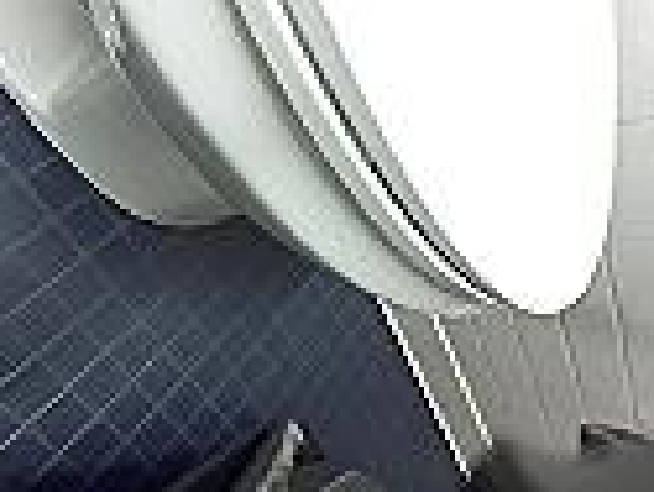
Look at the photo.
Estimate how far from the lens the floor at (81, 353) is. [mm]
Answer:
528 mm
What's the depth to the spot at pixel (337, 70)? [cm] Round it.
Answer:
18 cm
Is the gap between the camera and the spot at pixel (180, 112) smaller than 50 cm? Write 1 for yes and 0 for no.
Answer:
1
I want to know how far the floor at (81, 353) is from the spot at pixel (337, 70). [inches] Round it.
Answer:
19 in
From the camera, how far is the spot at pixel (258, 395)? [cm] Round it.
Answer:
70 cm
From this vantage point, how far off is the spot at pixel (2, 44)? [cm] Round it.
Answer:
47 cm
